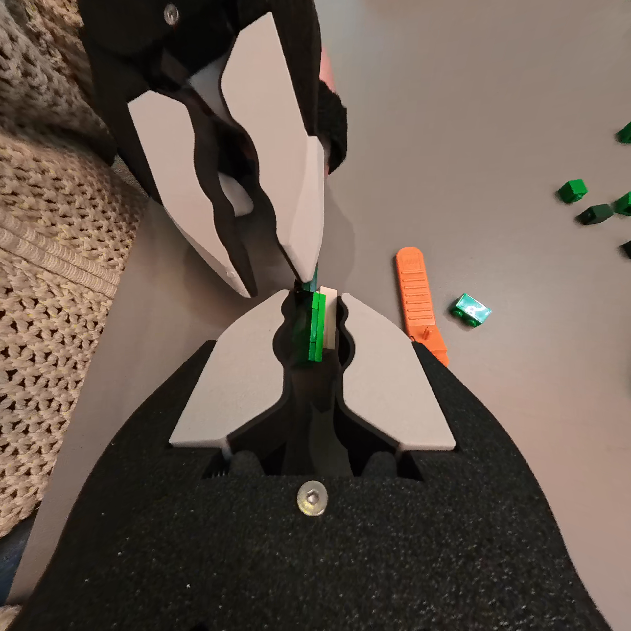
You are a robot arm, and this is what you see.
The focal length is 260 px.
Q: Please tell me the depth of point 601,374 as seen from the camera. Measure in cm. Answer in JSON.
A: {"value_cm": 13.4}
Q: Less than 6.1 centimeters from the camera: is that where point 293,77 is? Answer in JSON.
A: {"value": false}
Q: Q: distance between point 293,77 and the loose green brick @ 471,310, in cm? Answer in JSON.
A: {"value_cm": 13.0}
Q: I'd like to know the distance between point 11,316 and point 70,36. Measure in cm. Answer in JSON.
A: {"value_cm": 17.4}
